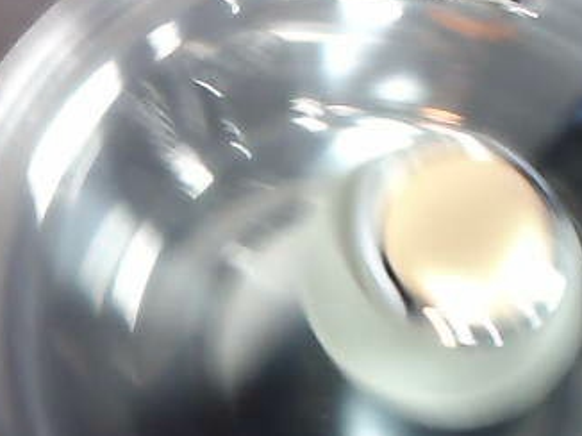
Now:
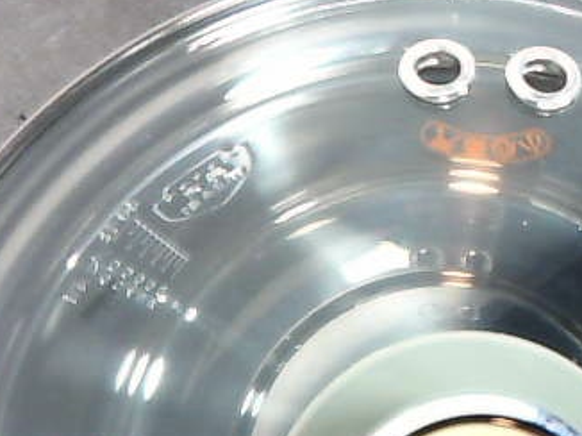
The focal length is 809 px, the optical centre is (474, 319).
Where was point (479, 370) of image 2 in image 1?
[463, 133]
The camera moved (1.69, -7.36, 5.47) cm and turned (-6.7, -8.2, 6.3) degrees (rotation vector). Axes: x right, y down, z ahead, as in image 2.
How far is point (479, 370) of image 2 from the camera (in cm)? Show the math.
Same point in image 1: (463, 133)
Lens distortion: small
With the camera's turn undone = (463, 133) rotated by (6.7, 8.2, -6.3) degrees = (554, 25)
Parallax in y = 25 - 370 = -345 px
Pixels from centre = 25 - 319 = -294 px
Depth = (focal length * move down - pixels from centre * move ahead) / parallax = (809 * (-7.36) - (-294) * 5.47) / (-345) = (-5954.24 - (-1608.18)) / (-345) = -4346.06 / (-345) = 12.6 cm
